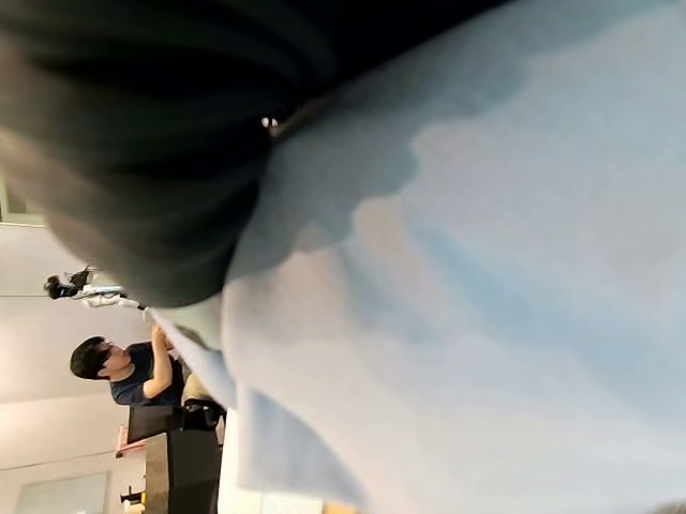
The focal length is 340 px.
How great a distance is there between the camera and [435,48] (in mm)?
68

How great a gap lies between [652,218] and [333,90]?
68mm

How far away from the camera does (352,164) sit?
0.079m

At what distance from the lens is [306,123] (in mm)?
79

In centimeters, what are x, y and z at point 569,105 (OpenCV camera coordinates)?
(4.6, -3.2, 6.4)

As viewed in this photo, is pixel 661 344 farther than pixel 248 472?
No

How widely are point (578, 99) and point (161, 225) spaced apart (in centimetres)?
8.4

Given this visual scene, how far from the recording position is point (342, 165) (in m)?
0.080

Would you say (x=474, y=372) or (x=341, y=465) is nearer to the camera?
(x=474, y=372)

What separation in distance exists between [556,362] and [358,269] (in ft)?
0.149

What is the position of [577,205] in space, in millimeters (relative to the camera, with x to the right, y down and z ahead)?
(48, -13, 65)

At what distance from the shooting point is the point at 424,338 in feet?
0.254

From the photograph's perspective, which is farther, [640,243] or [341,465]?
[341,465]

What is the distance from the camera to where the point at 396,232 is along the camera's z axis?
0.075 metres

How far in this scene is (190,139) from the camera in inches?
2.38

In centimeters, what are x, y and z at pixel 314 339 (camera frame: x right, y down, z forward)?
(-0.3, 1.7, 8.4)

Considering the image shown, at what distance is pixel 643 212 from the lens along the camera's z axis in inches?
2.44

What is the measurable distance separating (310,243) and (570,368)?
0.061 metres

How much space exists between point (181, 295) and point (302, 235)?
0.036 meters

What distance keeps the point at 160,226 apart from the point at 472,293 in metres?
0.066

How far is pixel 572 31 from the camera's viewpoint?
0.061 metres
